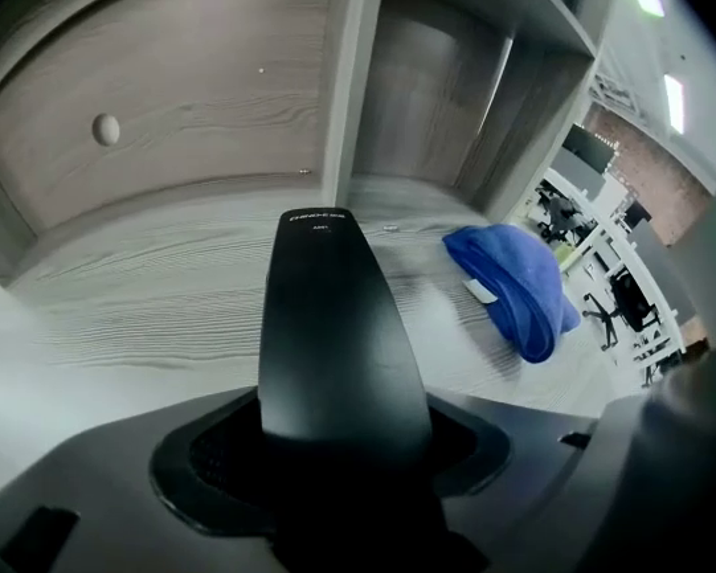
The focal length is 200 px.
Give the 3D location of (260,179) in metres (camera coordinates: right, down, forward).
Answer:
(-0.132, -0.150, 0.236)

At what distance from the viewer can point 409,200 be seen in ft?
0.87

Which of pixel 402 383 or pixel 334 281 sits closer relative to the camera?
pixel 402 383

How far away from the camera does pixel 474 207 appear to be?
30.2 centimetres

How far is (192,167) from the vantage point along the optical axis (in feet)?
0.64

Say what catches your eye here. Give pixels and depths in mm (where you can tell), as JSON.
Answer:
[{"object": "crumpled blue cloth", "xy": [516, 287], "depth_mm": 138}, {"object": "table", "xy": [123, 310]}, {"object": "telephone", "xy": [338, 330], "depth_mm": 91}]

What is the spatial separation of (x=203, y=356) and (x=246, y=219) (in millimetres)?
143

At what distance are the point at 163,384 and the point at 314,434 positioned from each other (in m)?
0.10

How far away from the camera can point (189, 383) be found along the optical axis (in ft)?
0.28

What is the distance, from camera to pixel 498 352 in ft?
0.47

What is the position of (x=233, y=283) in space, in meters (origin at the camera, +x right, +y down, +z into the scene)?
(-0.093, -0.002, 0.133)

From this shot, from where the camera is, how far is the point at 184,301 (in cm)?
11.5

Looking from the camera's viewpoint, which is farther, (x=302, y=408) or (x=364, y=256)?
(x=364, y=256)

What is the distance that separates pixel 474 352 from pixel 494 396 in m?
0.04

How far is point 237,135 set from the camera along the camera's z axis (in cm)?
19.1

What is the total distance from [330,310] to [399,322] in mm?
34

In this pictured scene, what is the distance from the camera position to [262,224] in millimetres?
180
